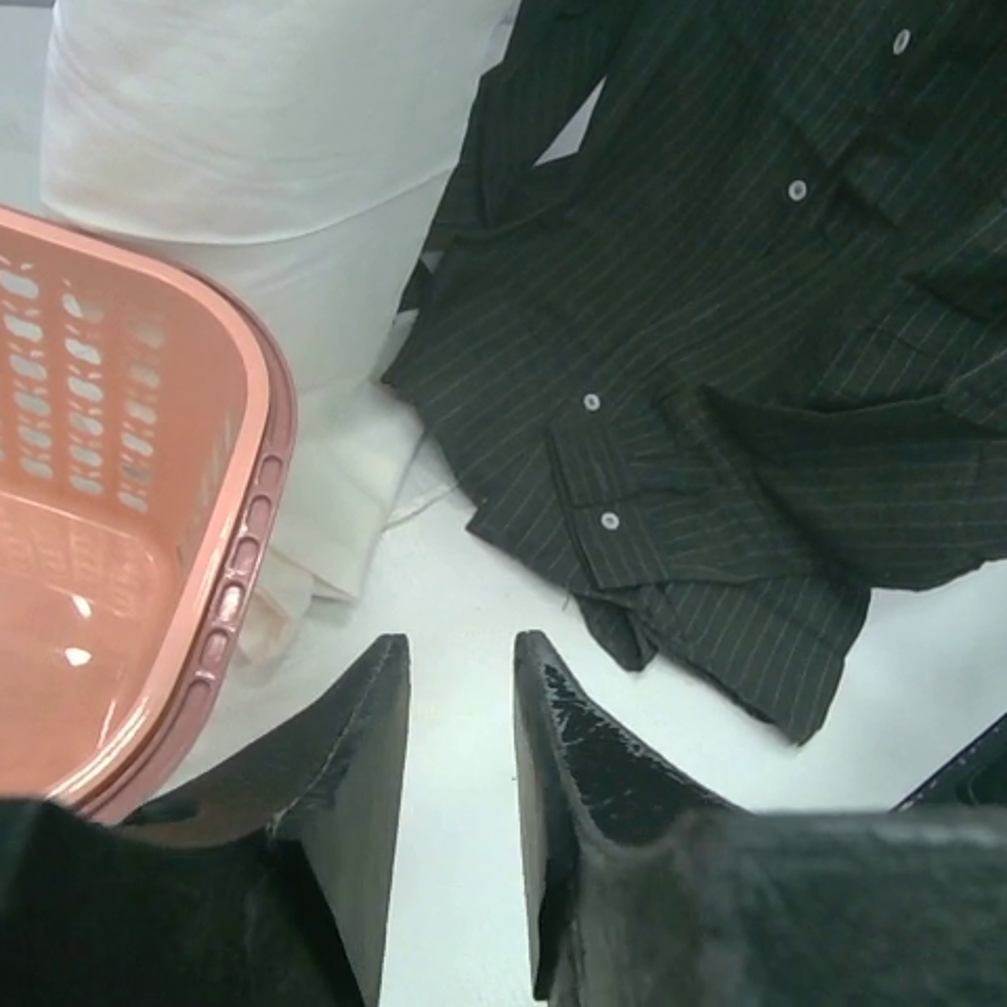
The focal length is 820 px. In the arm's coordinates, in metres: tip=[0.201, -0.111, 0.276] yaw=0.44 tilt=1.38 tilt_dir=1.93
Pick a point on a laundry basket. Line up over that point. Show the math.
Laundry basket: at (59, 420)
Spot straight below the gripper: (263, 850)
Error right in the image ≈ -0.116 m
Error up in the image ≈ 0.154 m
Image right, in the arm's axes = (cos(yaw), sin(yaw)) = (cos(0.44), sin(0.44)) = (0.905, 0.426)
Image up, in the arm's axes = (-sin(yaw), cos(yaw)) = (-0.426, 0.905)
Move = error right × image right + error up × image up = -0.116 × (0.905, 0.426) + 0.154 × (-0.426, 0.905) = (-0.171, 0.090) m
Goal = tip + move = (0.201, -0.111) + (-0.171, 0.090) = (0.030, -0.021) m
Distance to move = √((-0.171)² + 0.090²) = 0.193 m
Already lined up (within 0.02 m)? 0.193 ≥ 0.02, so no
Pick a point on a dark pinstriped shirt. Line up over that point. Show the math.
Dark pinstriped shirt: at (785, 351)
Spot straight below the gripper: (263, 850)
Error right in the image ≈ 0.270 m
Error up in the image ≈ 0.297 m
Image right, in the arm's axes = (cos(yaw), sin(yaw)) = (cos(0.44), sin(0.44)) = (0.905, 0.426)
Image up, in the arm's axes = (-sin(yaw), cos(yaw)) = (-0.426, 0.905)
Move = error right × image right + error up × image up = 0.270 × (0.905, 0.426) + 0.297 × (-0.426, 0.905) = (0.118, 0.384) m
Goal = tip + move = (0.201, -0.111) + (0.118, 0.384) = (0.319, 0.273) m
Distance to move = √(0.118² + 0.384²) = 0.402 m
Already lined up (within 0.02 m)? 0.402 ≥ 0.02, so no
